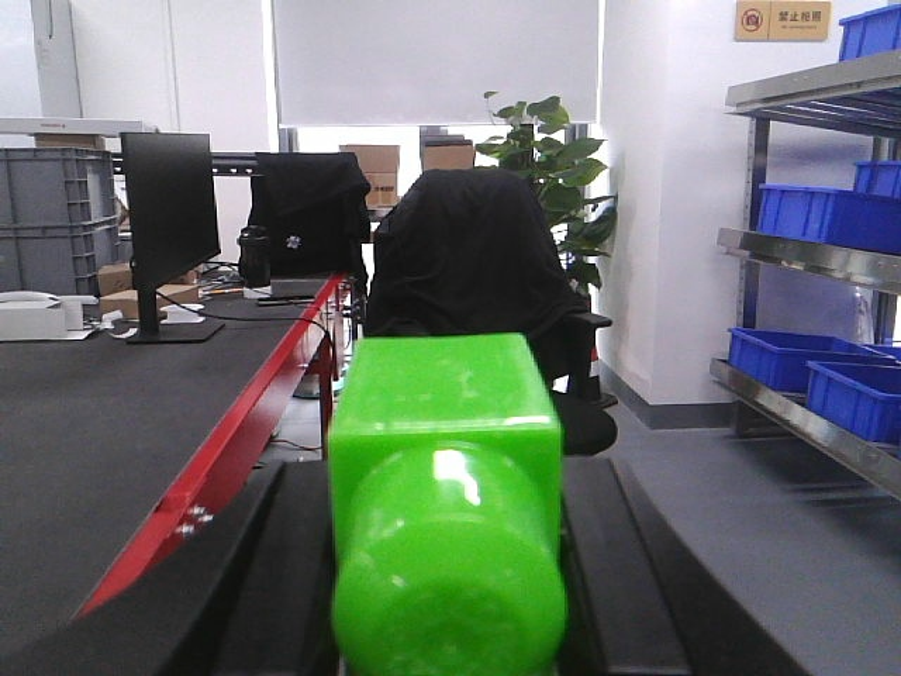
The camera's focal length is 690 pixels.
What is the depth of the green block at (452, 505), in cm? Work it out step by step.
Real span ≈ 2.9 cm
Opposite edges: (334, 509), (559, 503)
Span in pixels = sqrt((559 - 334)^2 + (509 - 503)^2) = 225 px
Distance from the camera = focal length * real span / span in pixels = 690 * 2.9 / 225 = 8.9 cm
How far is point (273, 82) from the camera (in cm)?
343.2
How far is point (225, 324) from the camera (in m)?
1.733
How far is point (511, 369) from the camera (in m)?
0.106
